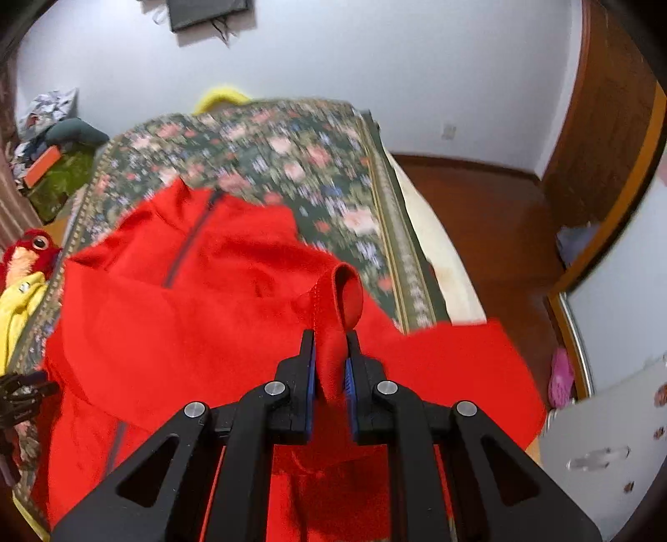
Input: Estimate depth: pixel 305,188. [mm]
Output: 389mm
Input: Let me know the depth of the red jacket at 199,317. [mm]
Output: 158mm
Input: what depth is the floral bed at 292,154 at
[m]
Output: 0.409m
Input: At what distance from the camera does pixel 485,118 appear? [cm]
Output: 111.6cm
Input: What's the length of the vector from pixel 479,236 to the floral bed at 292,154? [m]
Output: 1.007m
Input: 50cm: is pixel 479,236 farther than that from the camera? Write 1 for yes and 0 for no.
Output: 1
